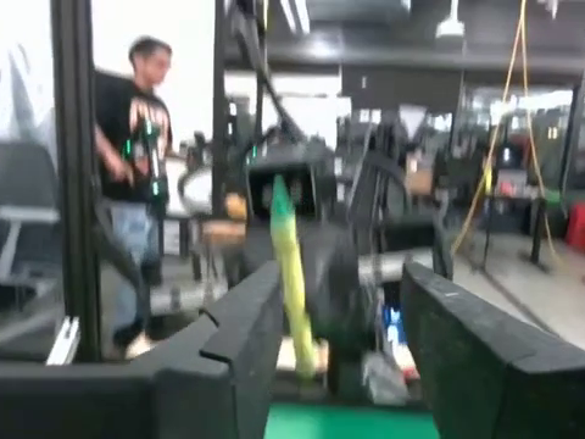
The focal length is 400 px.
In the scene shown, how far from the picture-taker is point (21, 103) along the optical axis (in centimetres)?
231.0

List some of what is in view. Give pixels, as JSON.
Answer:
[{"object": "crayon", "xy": [290, 287]}]

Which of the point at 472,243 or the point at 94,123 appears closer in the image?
the point at 94,123

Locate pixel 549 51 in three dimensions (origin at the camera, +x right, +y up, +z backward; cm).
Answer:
(249.9, 163.0, -367.7)

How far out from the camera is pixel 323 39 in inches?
151.68

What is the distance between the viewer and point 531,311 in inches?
111.73

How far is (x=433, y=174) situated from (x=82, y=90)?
3844 mm

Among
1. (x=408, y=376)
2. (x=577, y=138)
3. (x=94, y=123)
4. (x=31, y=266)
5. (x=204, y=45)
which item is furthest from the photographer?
(x=577, y=138)

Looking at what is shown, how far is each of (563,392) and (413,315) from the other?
0.046 meters

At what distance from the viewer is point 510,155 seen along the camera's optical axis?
3.888 m

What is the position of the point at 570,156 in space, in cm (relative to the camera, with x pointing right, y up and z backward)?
(280.6, 63.1, -380.8)

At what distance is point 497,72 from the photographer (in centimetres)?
375.7

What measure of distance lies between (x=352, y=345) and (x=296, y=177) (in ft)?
1.118

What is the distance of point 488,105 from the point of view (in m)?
3.819

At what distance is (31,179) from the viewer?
2.340m

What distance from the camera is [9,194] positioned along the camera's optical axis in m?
2.234

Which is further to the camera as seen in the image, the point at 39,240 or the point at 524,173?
the point at 524,173

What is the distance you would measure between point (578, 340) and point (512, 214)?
2.065 metres
